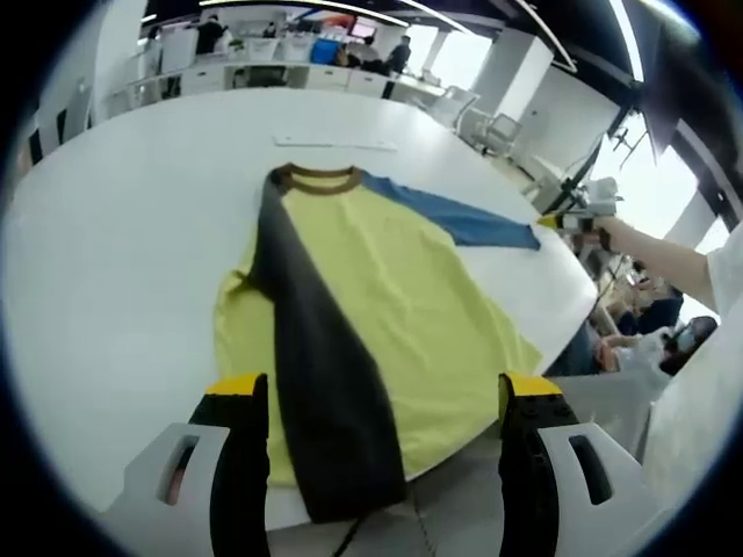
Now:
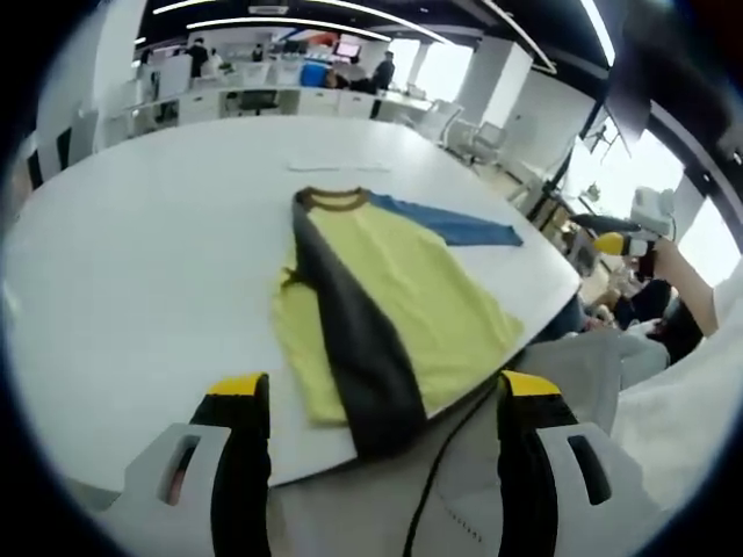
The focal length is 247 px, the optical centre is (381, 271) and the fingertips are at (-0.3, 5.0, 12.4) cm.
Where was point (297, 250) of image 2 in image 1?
[257, 245]
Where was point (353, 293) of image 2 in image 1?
[319, 307]
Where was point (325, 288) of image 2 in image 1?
[284, 299]
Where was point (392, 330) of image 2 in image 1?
[369, 361]
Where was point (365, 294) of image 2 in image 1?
[335, 309]
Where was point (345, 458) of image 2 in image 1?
[297, 523]
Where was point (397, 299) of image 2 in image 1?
[382, 318]
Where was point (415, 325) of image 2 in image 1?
[401, 354]
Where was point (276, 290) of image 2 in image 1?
[220, 300]
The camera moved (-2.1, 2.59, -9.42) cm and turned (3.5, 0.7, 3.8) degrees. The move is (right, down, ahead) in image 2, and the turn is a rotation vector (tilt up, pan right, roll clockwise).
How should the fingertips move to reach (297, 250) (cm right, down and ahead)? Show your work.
Match in image 1: (257, 245)
Lens distortion: too large to triangulate
Depth ≈ 35.0 cm
Right of the camera ≈ -12.4 cm
Down from the camera ≈ -3.2 cm
Offset = (right, down, depth) - fingertips = (-12.4, -3.2, 35.0) - (-0.3, 5.0, 12.4) = (-12.1, -8.2, 22.6) cm
Between the fingers? no
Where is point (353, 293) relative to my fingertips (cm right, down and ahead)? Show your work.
Match in image 1: (319, 307)
Lens distortion: small
With the camera's turn undone = (319, 307) rotated by (-3.5, -0.7, -3.8) degrees = (318, 327)
Shift in x = 318 - 353 = -35 px
Pixels from centre = 318 - 381 = -63 px
Depth = (focal length * move right - pixels from centre * move ahead) / shift = (247 * (-2.1) - (-63) * (-9.42)) / (-35) = (-518.7 - 593.46) / (-35) = -1112.16 / (-35) = 31.8 cm
Right of the camera = (x - centre x) * depth / focal length = (353 - 381) * 31.8 / 247 = -3.6 cm
Down from the camera = (y - centre y) * depth / focal length = (293 - 271) * 31.8 / 247 = 2.8 cm
Offset = (right, down, depth) - fingertips = (-3.6, 2.8, 31.8) - (-0.3, 5.0, 12.4) = (-3.3, -2.2, 19.4) cm
Between the fingers? no
